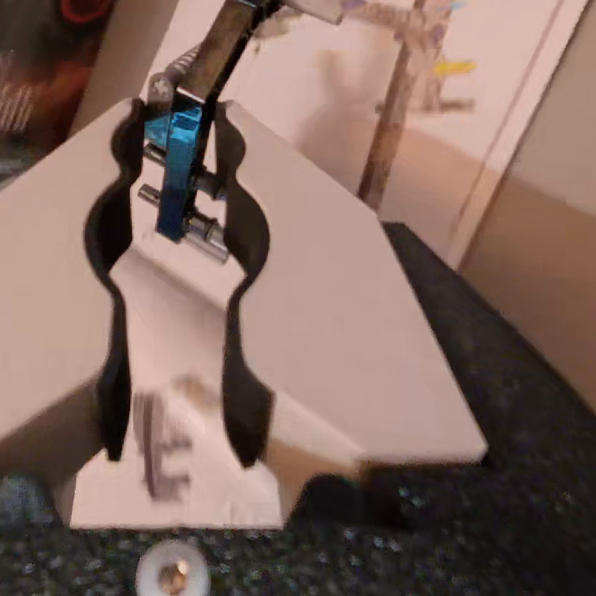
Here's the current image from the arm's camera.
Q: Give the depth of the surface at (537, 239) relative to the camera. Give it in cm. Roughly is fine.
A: 17 cm, roughly.
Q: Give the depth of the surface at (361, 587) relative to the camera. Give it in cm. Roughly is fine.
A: 6 cm, roughly.
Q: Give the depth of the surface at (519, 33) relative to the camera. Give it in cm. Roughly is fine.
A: 17 cm, roughly.
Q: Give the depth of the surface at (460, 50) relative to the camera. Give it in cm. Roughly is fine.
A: 17 cm, roughly.
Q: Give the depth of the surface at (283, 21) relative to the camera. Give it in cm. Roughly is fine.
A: 19 cm, roughly.
